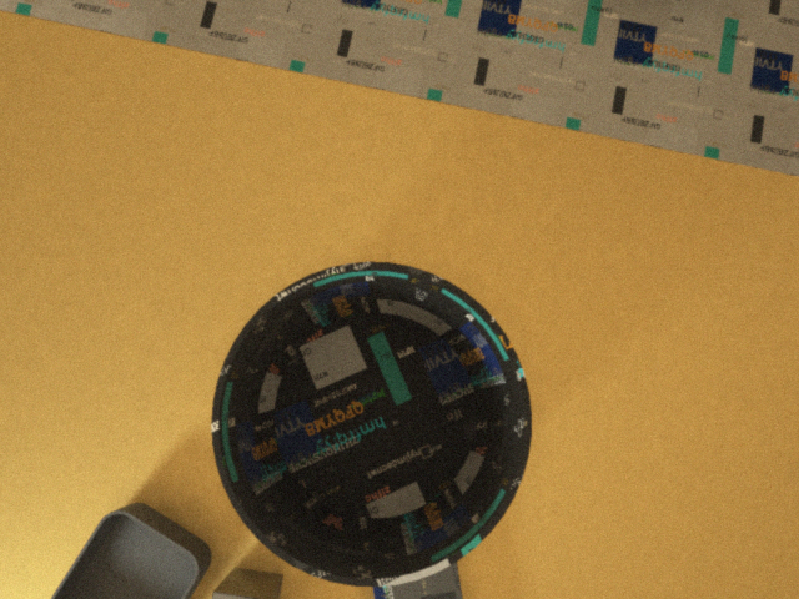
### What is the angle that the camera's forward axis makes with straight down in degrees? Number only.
8

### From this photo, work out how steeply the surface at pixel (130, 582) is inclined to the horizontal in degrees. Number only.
0

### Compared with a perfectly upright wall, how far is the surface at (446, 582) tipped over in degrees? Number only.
90

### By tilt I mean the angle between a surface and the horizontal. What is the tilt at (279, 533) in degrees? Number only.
88

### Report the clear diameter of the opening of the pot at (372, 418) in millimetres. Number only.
211

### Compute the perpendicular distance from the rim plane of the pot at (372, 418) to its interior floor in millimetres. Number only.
136

